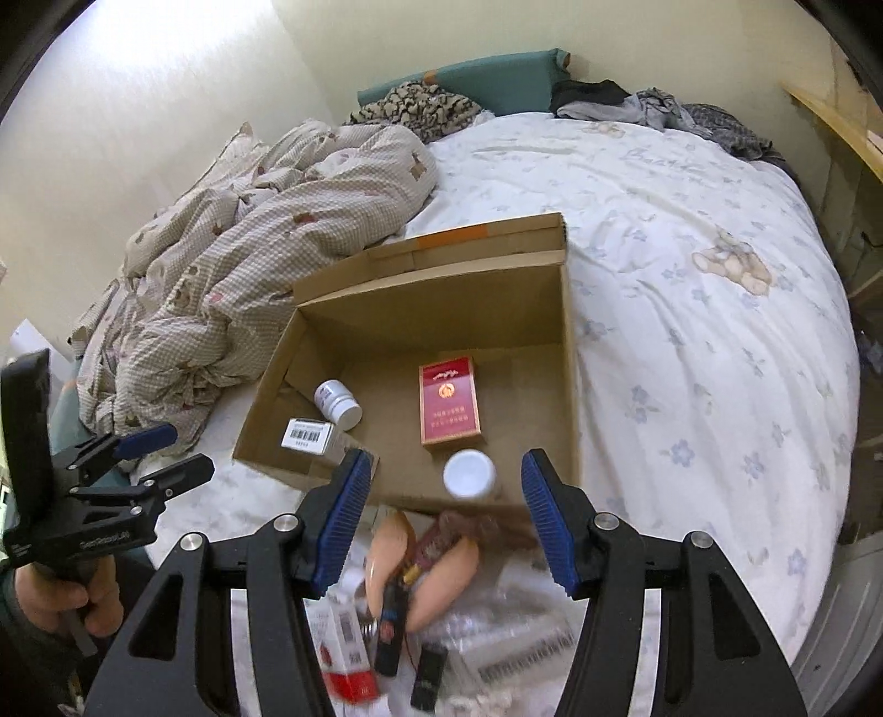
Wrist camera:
> Give your best guess for how wide the red pack is. Measure in m. Reply in plain English.
The width of the red pack is 0.053 m.
> camera to the red pack distance pls
Measure in m. Reply in plain English.
Looking through the camera, the red pack is about 0.304 m away.
> Which is nearer to the camera, would you say: the silver barcode box at <308, 436> or the upright white bottle? Reply in plain English.
Looking at the silver barcode box at <308, 436> and the upright white bottle, the camera sits closer to the upright white bottle.
> Given the black stick and the crumpled checked duvet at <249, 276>, return the one farther from the camera. Reply in plain English.
Out of the black stick and the crumpled checked duvet, the one further from the camera is the crumpled checked duvet.
